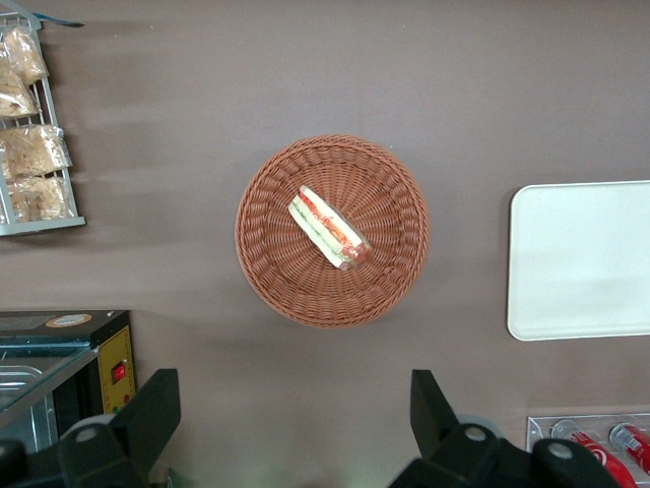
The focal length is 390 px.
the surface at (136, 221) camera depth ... 0.614 m.
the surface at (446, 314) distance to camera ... 0.647 m.
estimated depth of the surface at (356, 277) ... 0.617 m.
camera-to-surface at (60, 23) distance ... 0.559 m.
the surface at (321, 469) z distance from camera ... 0.683 m.
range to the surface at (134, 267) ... 0.626 m.
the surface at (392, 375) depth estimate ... 0.662 m.
